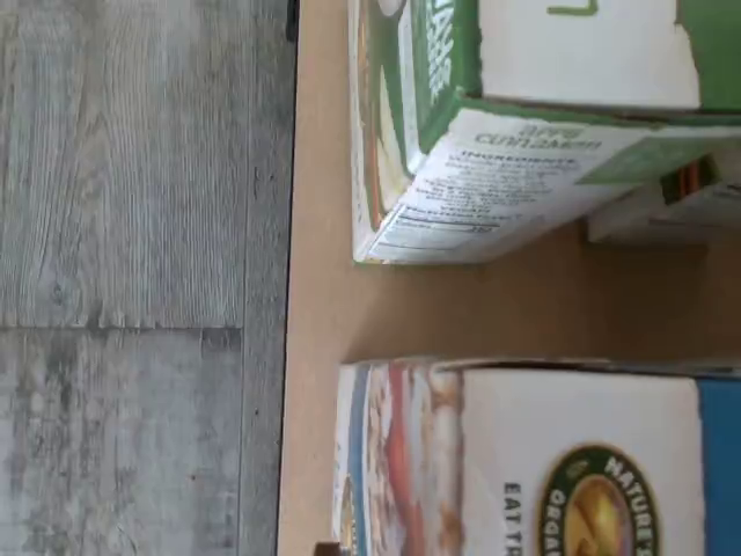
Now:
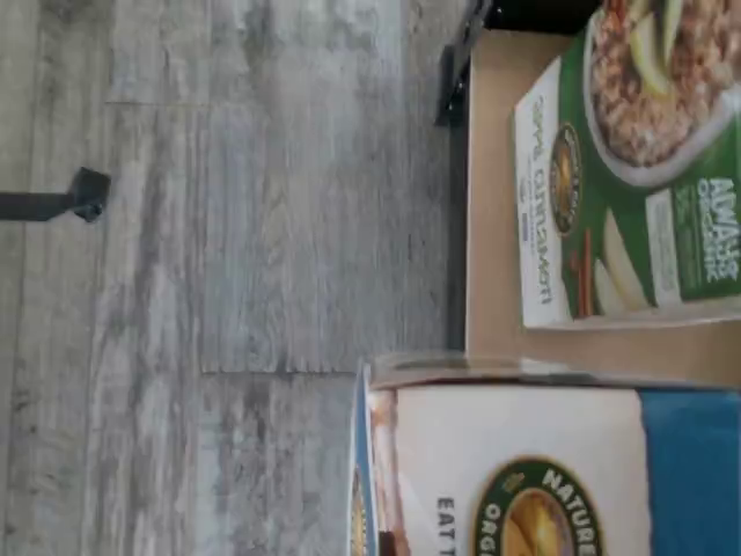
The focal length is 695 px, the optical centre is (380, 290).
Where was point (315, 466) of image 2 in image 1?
[132, 438]
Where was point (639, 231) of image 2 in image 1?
[395, 75]
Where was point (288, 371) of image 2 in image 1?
[102, 326]
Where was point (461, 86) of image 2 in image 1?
out of view
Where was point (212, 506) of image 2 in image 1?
[4, 486]
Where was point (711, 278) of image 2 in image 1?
[432, 98]
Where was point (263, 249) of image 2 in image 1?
[76, 181]
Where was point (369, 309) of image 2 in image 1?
[204, 254]
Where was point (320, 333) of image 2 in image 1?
[143, 281]
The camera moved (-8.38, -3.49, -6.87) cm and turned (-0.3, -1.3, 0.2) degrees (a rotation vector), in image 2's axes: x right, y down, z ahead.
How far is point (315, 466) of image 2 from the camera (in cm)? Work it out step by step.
In image 1: (132, 438)
Lens distortion: small
Without the rotation = (132, 438) rotated by (0.3, 1.3, -0.2) degrees = (150, 434)
Disparity in x = 150 − 315 = -165 px
Pixels from centre = 150 − 380 = -230 px
Depth = (focal length × move right − pixels from centre × move ahead) ÷ disparity = (695 × (-8.38) − (-230) × (-6.87)) ÷ (-165) = (-5824.1 − 1580.1) ÷ (-165) = -7404.2 ÷ (-165) = 44.9 cm
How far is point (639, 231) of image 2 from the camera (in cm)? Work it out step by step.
In image 1: (395, 75)
Lens distortion: small
Without the rotation = (395, 75) rotated by (0.3, 1.3, -0.2) degrees = (410, 71)
Disparity in x = 410 − 639 = -229 px
Pixels from centre = 410 − 380 = 30 px
Depth = (focal length × move right − pixels from centre × move ahead) ÷ disparity = (695 × (-8.38) − 30 × (-6.87)) ÷ (-229) = (-5824.1 − (-206.1)) ÷ (-229) = -5618 ÷ (-229) = 24.5 cm
